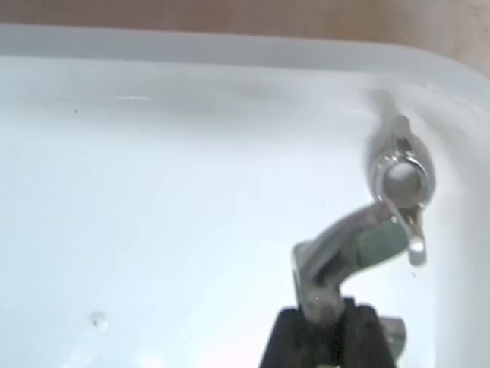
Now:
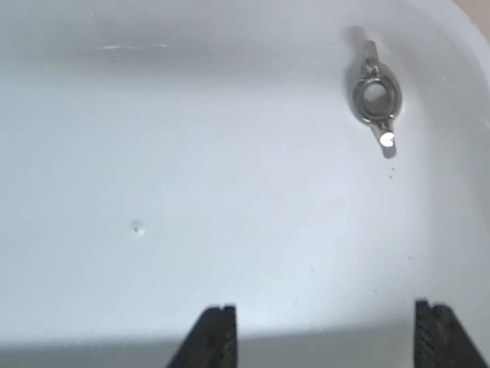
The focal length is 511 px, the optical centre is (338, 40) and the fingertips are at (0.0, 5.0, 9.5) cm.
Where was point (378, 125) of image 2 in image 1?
[405, 216]
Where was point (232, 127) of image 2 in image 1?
[221, 204]
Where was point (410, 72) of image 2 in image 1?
[452, 157]
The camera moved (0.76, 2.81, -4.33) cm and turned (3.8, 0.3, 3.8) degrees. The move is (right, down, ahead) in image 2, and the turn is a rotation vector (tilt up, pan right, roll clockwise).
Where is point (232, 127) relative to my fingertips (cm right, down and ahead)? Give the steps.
In image 1: (221, 204)
Lens distortion: small
With the camera's turn undone = (221, 204) rotated by (-3.8, -0.3, -3.8) degrees = (228, 250)
Disparity in y = 250 - 127 = 123 px
Pixels from centre = 250 - 40 = 210 px
Depth = (focal length · move down - pixels from centre · move ahead) / disparity = (511 · 2.81 - 210 · (-4.33)) / 123 = (1435.91 - (-909.3)) / 123 = 2345.21 / 123 = 19.1 cm
Right of the camera ≈ -4.0 cm
Down from the camera ≈ 3.0 cm
From the fingertips = (right, down, depth) - fingertips = (-4.0, 3.0, 19.1) - (0.0, 5.0, 9.5) = (-4.0, -2.0, 9.6) cm
Would the fingertips close on that exact spot? no
